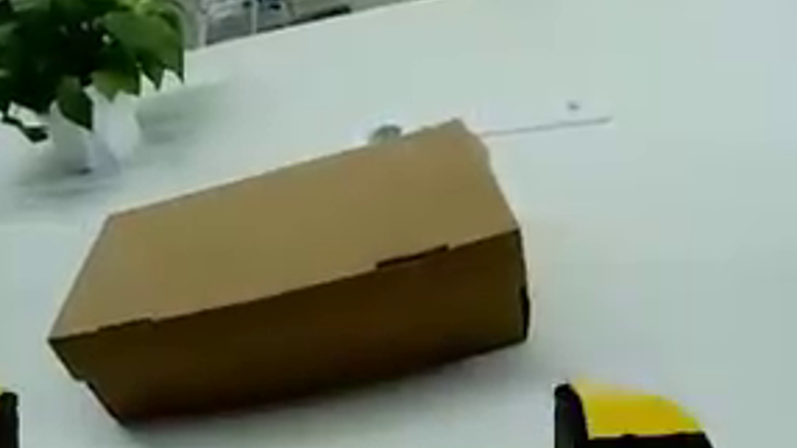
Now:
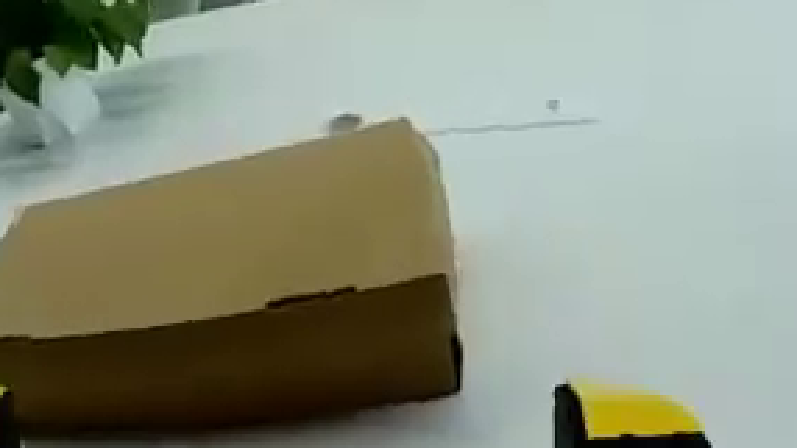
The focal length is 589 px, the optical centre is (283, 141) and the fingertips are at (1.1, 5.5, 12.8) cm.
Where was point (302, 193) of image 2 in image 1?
[376, 183]
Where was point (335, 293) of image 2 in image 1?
[430, 253]
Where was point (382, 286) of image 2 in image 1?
[469, 243]
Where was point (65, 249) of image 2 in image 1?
[166, 245]
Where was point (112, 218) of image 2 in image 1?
[207, 216]
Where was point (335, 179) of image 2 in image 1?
[404, 170]
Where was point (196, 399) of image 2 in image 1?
[299, 363]
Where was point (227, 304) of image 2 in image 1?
[340, 270]
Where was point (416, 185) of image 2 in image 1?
[478, 169]
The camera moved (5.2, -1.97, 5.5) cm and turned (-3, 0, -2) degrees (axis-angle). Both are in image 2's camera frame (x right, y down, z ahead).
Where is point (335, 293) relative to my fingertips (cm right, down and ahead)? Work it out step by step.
In image 1: (430, 253)
Lens distortion: small
Corrected for the turn = (430, 253) rotated by (3, 0, 2) degrees = (425, 226)
Shift in x = 425 − 335 = 90 px
Pixels from centre = 425 − 283 = 142 px
Depth = (focal length × move right − pixels from centre × move ahead) / shift = (589 × 5.2 − 142 × 5.5) / 90 = (3062.8 − 781) / 90 = 2281.8 / 90 = 25.4 cm
Right of the camera ≈ 2.3 cm
Down from the camera ≈ 6.7 cm
Offset = (right, down, depth) − fingertips = (2.3, 6.7, 25.4) − (1.1, 5.5, 12.8) = (1.2, 1.2, 12.6) cm
Between the fingers? no
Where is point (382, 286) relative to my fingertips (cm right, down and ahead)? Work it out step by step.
In image 1: (469, 243)
Lens distortion: too large to triangulate
Estimated depth ≈ 24.3 cm
Right of the camera ≈ 4.2 cm
Down from the camera ≈ 6.2 cm
Offset = (right, down, depth) − fingertips = (4.2, 6.2, 24.3) − (1.1, 5.5, 12.8) = (3.1, 0.7, 11.5) cm
Between the fingers? no
